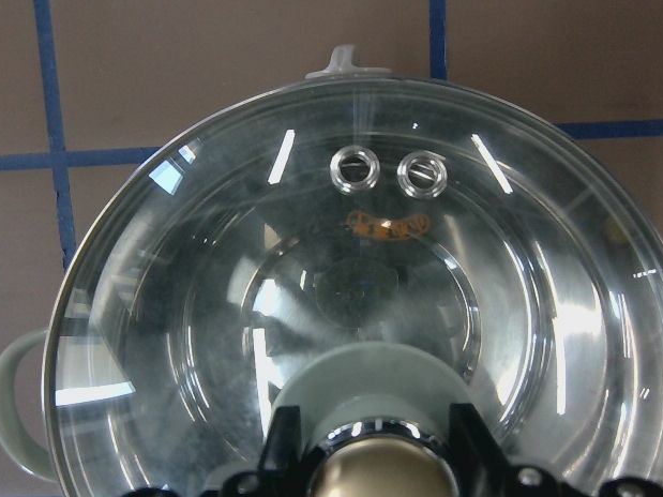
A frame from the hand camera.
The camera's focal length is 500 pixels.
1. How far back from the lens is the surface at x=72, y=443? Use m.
0.193 metres
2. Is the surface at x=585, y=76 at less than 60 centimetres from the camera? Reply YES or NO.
YES
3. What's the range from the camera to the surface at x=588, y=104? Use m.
0.294 metres
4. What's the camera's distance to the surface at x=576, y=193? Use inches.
7.3 inches
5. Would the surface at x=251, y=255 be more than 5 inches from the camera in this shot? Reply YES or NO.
YES
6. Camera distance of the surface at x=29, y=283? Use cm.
32.8 centimetres
